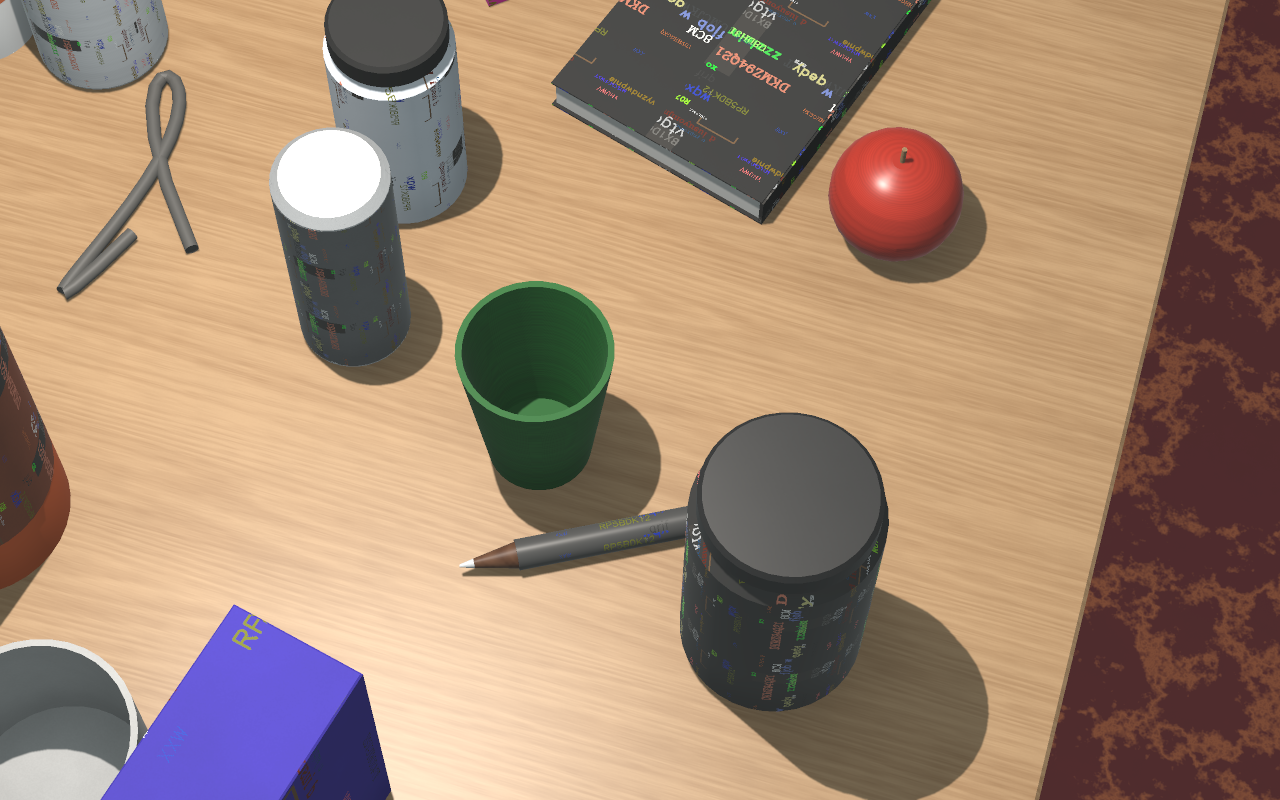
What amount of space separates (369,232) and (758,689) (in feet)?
0.859

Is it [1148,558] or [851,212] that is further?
[1148,558]

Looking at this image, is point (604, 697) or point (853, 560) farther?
point (604, 697)

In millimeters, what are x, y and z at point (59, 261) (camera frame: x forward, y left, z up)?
(1220, 283, 68)

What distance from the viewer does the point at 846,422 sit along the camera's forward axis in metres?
1.185

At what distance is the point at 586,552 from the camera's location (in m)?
1.142

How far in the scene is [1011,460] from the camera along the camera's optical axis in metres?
1.177

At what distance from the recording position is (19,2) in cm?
125.4

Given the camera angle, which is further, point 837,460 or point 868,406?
point 868,406

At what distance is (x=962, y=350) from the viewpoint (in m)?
1.204

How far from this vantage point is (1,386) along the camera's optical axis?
3.385 ft

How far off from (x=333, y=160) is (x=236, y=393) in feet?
0.500

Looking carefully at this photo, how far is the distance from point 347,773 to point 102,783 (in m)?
0.141

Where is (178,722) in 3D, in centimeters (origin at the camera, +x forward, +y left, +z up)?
(96.1, 17.7, -12.4)

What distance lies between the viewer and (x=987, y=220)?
1.237 m

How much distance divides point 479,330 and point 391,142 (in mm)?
109

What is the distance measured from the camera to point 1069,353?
1.204 m
